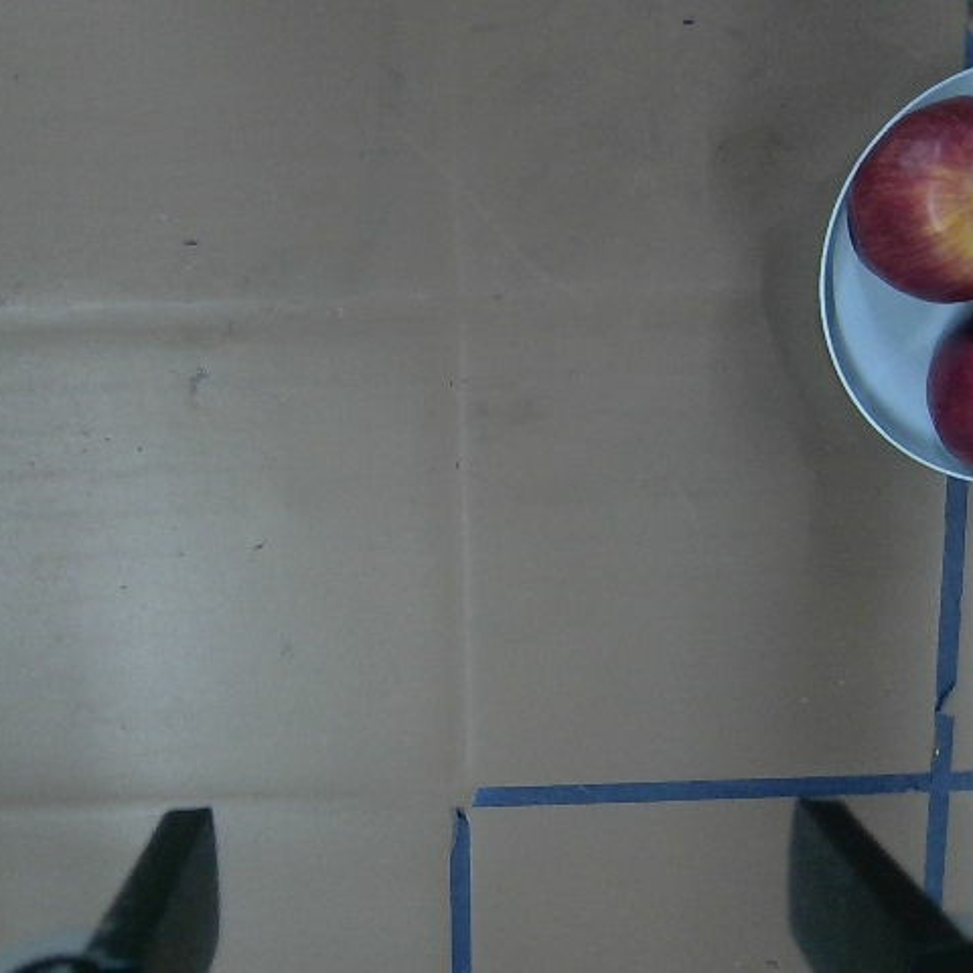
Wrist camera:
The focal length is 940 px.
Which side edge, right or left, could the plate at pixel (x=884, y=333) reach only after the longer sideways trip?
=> Left.
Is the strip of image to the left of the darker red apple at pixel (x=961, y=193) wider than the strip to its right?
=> Yes.
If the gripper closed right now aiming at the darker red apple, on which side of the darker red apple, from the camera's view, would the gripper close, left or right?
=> Left.
